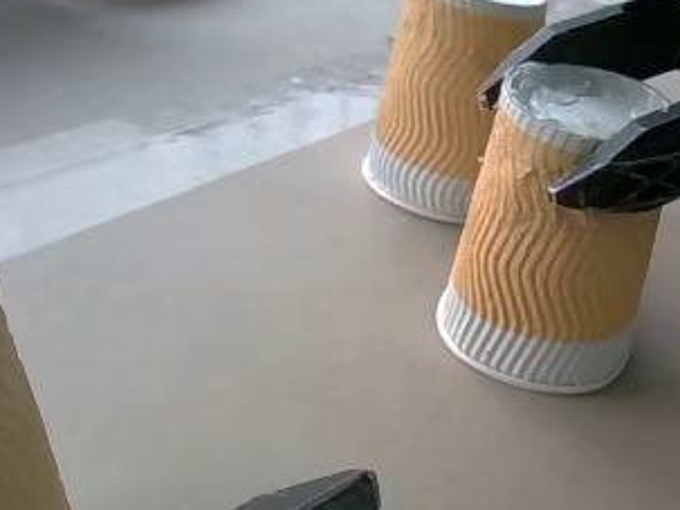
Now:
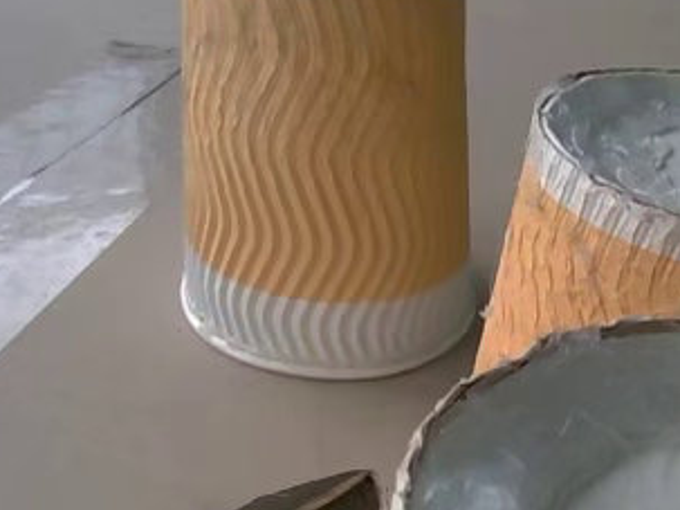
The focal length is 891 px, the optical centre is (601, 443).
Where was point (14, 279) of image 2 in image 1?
[286, 134]
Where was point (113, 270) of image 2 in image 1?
[336, 143]
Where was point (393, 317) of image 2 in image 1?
[461, 190]
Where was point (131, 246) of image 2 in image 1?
[350, 136]
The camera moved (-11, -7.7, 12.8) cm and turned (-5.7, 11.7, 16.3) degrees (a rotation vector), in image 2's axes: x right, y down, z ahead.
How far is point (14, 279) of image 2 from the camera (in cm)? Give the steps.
In image 1: (286, 134)
Lens distortion: too large to triangulate
Depth ≈ 20.5 cm
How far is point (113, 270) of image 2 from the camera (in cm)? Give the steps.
In image 1: (336, 143)
Lens distortion: small
With the camera's turn undone = (336, 143) rotated by (5.7, -11.7, -16.3) degrees = (8, 134)
Parallax in y = 134 − 270 = -136 px
Pixels from centre = 134 − 443 = -309 px
Depth = (focal length × move down − pixels from centre × move ahead) ÷ parallax = (891 × (-7.7) − (-309) × 12.8) ÷ (-136) = (-6860.7 − (-3955.2)) ÷ (-136) = -2905.5 ÷ (-136) = 21.4 cm
